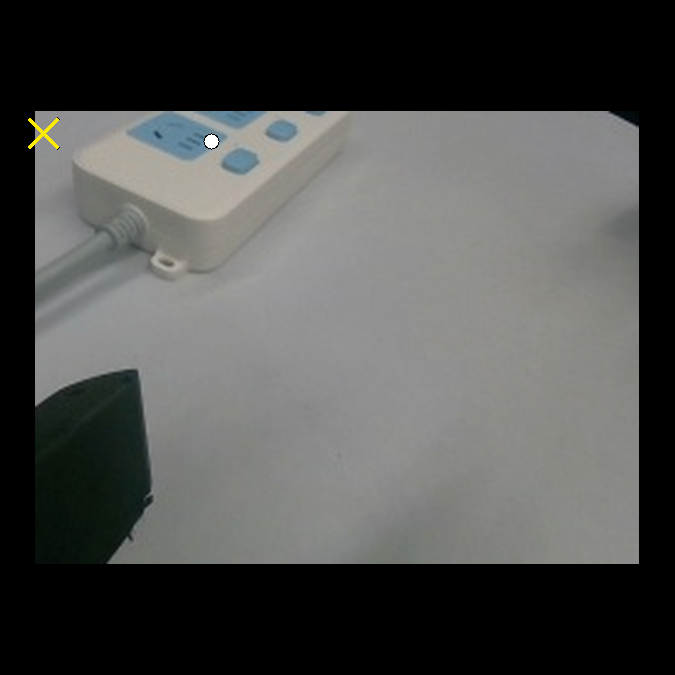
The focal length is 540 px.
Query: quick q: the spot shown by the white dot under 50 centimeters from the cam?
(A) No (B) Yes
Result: B
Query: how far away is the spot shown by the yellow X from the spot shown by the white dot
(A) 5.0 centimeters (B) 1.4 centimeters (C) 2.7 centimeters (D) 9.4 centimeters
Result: D
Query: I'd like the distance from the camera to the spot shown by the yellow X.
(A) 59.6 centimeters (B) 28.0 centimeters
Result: B
